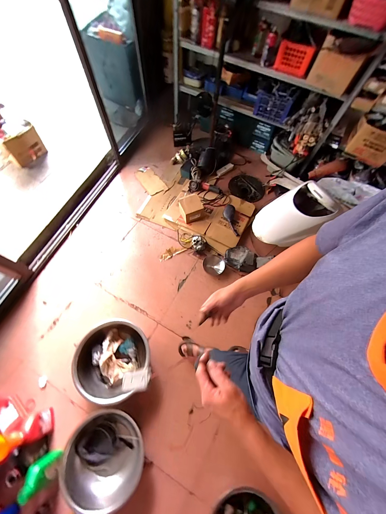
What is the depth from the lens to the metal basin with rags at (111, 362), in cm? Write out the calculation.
Edges: (111, 319), (110, 405)
Actual size across the view ≈ 49.6 cm
Size in the image = √((111 - 110)² + (405 - 319)²) = 86 px
Focal length ≈ 200 px
Depth = focal length · actual size / size in the image = 200 · 49.6 / 86 = 115.3 cm
